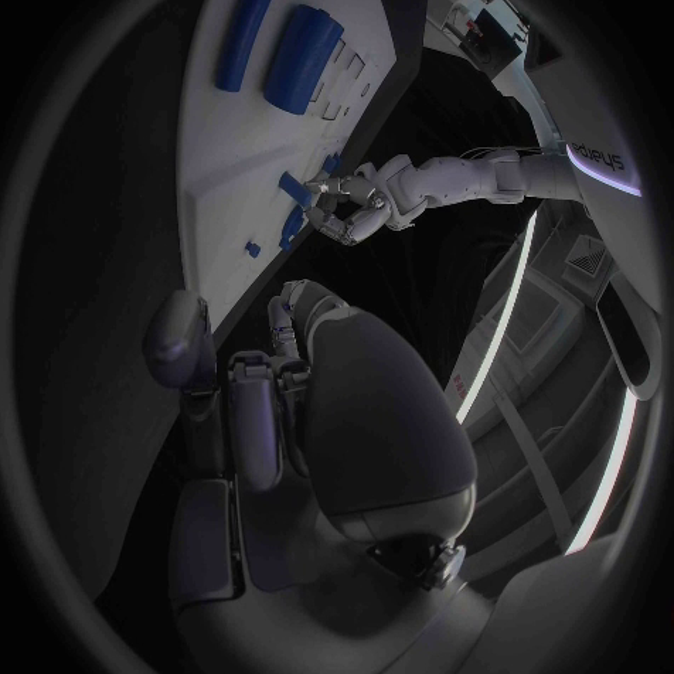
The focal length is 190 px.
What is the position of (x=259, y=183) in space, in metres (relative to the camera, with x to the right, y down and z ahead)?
(-0.067, -0.108, 0.139)

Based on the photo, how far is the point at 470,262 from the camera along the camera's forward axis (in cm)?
108.9

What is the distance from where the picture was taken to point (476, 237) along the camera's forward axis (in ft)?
3.387

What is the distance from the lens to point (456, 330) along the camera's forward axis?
1244 millimetres

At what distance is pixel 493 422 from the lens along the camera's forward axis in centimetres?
274.7

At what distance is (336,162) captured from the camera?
27.6cm

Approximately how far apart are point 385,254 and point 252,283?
0.723m

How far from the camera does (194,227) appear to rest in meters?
0.094

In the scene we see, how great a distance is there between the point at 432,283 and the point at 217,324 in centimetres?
110.1

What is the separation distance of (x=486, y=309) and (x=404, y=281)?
4.710m

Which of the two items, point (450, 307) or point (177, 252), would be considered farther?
point (450, 307)

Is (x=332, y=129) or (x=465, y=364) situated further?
(x=465, y=364)

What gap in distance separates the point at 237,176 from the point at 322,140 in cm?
18.0

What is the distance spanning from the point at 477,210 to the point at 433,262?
506 millimetres

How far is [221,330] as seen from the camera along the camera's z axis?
0.973 ft

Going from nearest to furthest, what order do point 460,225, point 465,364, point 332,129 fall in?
1. point 332,129
2. point 460,225
3. point 465,364

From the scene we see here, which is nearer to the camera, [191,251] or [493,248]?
[191,251]

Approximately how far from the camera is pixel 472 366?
3750 mm

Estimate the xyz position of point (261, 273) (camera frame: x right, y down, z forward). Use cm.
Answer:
(-15.4, -10.3, 36.1)

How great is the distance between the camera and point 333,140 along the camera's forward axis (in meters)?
0.250

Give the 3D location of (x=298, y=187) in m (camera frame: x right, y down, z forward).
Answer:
(-0.040, -0.124, 0.172)

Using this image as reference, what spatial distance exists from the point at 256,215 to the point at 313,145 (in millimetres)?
121

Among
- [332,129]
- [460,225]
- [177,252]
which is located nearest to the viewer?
[177,252]
